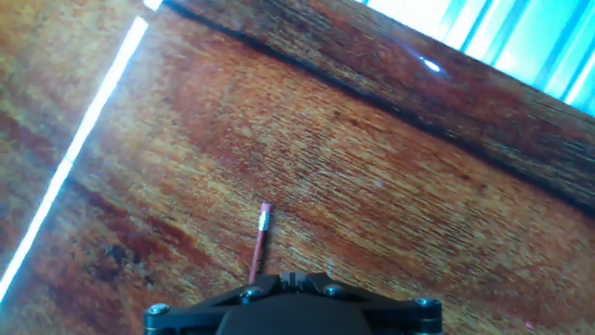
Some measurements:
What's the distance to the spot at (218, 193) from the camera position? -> Roughly 32.3 cm
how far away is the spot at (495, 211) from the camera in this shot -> Roughly 30.7 cm
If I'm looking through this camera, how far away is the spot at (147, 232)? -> Roughly 32.8 cm
